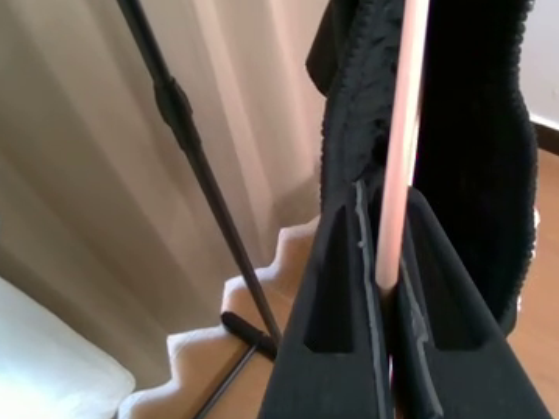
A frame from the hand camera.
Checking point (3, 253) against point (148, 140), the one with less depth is point (3, 253).
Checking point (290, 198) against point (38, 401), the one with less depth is point (38, 401).
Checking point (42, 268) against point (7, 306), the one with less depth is point (7, 306).
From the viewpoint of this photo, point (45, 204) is 83.2 cm away.
